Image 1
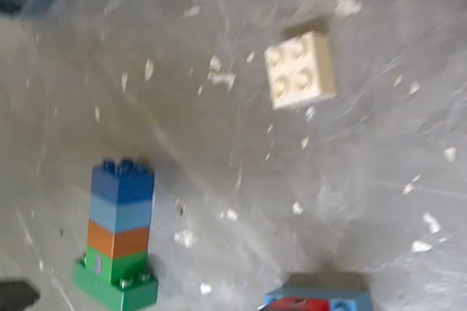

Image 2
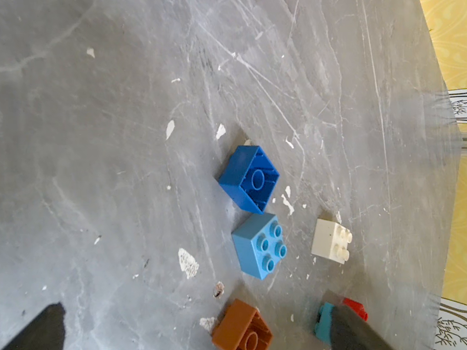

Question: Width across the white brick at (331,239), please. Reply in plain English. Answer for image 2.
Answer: About 1.3 inches across.

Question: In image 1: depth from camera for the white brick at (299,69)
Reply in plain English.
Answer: Its depth is about 10.6 inches.

